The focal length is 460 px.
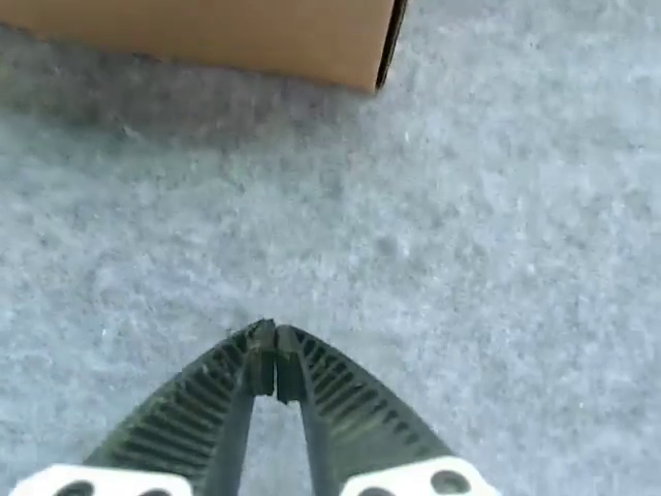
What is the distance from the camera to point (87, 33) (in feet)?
0.555

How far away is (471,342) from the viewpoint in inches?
5.99

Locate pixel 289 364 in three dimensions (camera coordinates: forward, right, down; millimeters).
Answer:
(111, -12, 28)

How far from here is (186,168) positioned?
6.63 inches

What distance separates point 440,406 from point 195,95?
141 mm

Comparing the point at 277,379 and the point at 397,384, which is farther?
the point at 397,384

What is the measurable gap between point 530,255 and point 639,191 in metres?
0.048

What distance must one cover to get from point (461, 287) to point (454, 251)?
1.3 cm

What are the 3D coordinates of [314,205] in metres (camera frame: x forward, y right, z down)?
(0.165, -0.009, -0.015)

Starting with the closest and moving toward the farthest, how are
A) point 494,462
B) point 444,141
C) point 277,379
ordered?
point 277,379 → point 494,462 → point 444,141

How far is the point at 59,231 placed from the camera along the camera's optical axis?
6.31 inches

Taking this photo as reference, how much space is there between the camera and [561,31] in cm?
18.4

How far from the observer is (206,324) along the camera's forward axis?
152mm

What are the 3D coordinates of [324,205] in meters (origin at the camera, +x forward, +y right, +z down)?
(0.165, -0.005, -0.015)

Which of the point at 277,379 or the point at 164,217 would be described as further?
the point at 164,217

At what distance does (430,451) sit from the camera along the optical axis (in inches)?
3.25

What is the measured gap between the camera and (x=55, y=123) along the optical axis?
0.172m

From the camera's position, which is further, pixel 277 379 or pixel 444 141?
pixel 444 141

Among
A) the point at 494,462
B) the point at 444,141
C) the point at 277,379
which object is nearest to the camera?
the point at 277,379

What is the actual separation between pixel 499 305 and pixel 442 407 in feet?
0.126

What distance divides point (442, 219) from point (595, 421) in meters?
0.080

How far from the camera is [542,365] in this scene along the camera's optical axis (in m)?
0.151

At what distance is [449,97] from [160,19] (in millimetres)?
104
